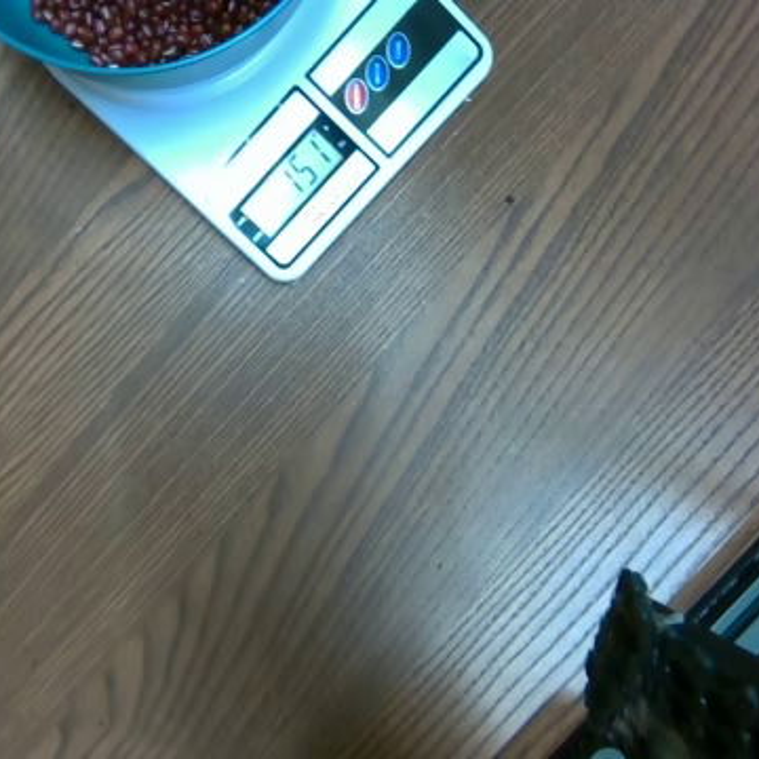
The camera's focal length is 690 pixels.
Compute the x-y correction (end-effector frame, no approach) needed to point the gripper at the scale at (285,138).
The offset is 2 millimetres right and 33 millimetres up.

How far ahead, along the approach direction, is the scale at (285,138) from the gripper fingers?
Still 274 millimetres.

